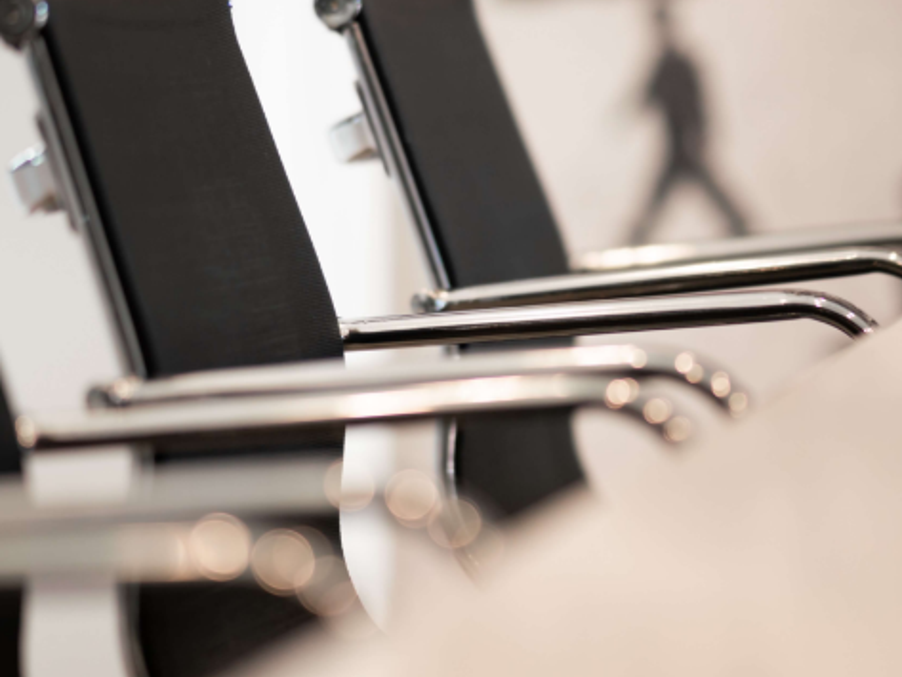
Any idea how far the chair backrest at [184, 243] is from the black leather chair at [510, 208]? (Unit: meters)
0.54
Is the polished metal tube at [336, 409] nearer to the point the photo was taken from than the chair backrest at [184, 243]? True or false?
true
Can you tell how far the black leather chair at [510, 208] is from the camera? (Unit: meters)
2.14
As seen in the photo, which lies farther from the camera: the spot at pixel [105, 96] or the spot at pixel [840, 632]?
spot at pixel [105, 96]
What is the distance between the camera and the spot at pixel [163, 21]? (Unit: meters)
1.75
